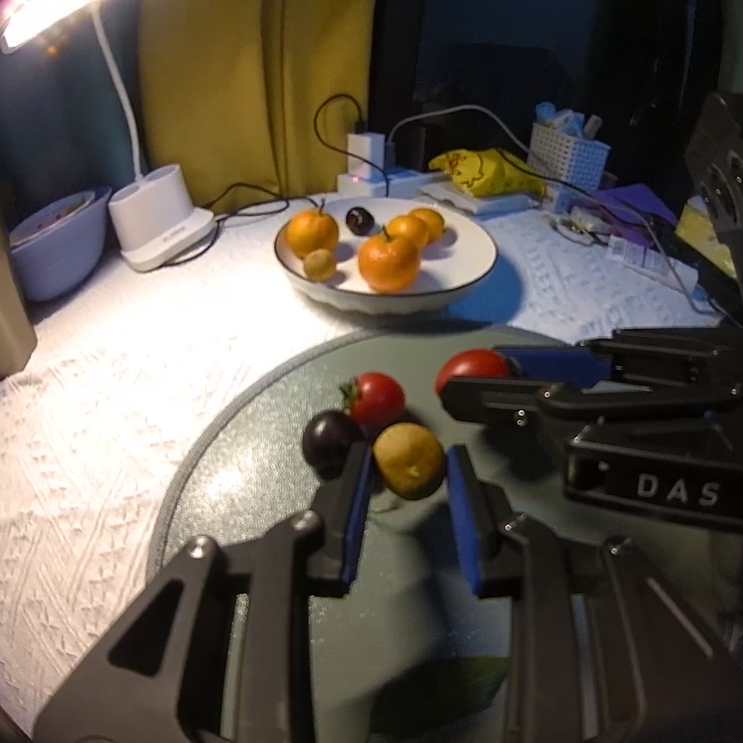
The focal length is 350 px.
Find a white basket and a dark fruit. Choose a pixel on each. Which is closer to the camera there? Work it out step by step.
White basket: at (576, 161), depth ≈ 40.1 cm
Dark fruit: at (329, 437), depth ≈ 13.9 cm
Comparison: 13.9 < 40.1
Closer to the camera: dark fruit
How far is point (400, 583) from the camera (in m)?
0.120
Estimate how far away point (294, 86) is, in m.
0.280
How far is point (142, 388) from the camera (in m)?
0.170
